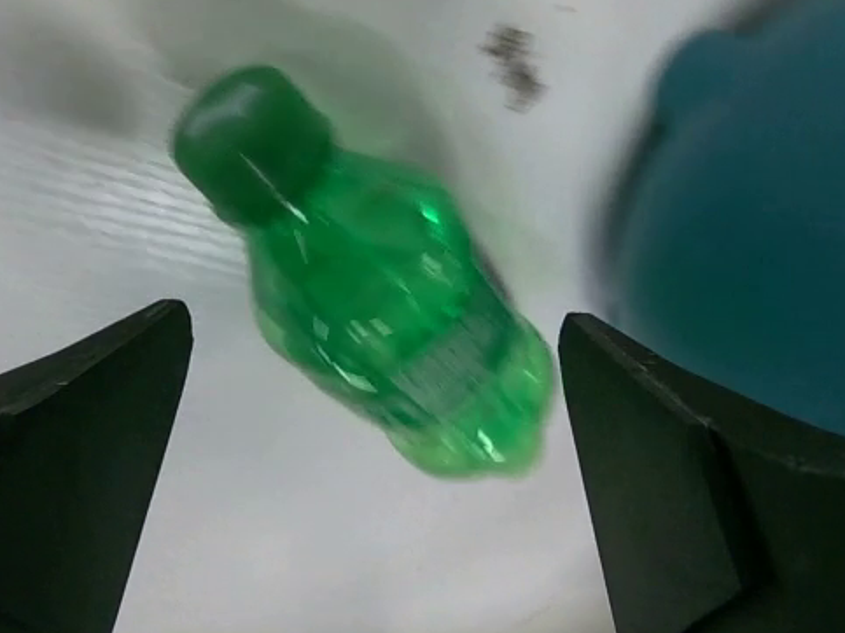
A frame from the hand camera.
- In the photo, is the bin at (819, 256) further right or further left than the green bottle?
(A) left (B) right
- B
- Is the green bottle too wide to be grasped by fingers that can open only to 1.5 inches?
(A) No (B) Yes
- B
